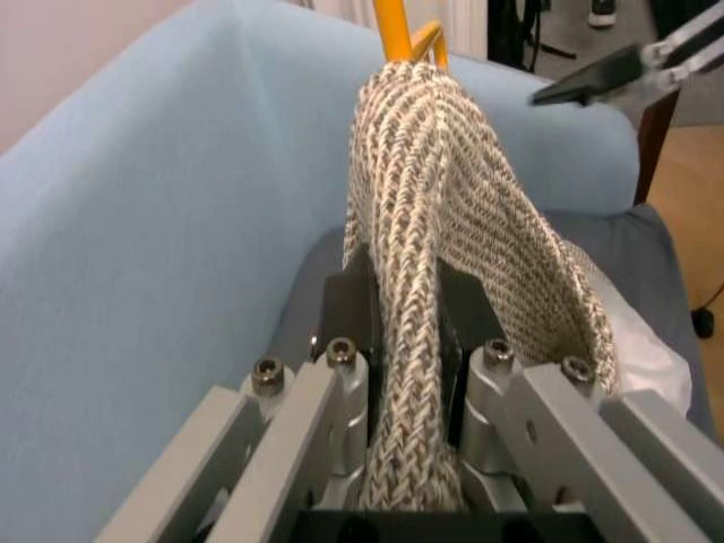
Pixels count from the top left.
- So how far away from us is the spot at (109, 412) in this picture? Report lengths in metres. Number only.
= 0.406
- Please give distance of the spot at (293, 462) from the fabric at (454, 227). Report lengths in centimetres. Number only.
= 9.9
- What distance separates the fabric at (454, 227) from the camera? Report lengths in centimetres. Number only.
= 14.2
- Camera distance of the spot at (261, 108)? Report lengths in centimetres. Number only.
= 62.1
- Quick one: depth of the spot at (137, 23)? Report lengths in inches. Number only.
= 22.4
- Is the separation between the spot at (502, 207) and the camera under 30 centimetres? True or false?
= true
